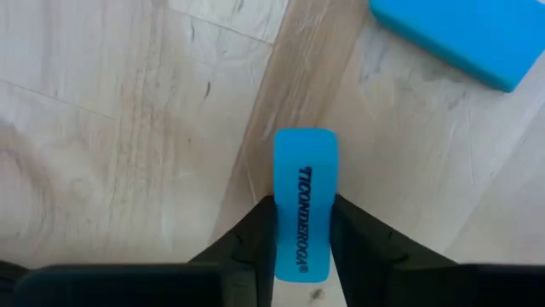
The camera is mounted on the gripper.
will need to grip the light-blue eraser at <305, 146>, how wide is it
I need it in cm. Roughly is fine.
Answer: 2
